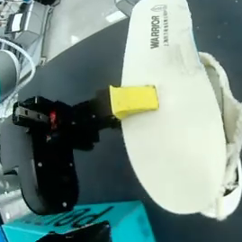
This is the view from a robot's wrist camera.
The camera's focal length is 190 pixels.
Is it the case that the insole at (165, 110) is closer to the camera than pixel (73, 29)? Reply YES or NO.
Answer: YES.
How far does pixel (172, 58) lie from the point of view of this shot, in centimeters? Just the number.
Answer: 16.5
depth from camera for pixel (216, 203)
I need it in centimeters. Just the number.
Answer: 22.9
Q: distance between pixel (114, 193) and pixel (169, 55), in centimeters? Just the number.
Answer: 31.1
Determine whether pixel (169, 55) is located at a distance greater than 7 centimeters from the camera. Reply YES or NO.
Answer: YES.
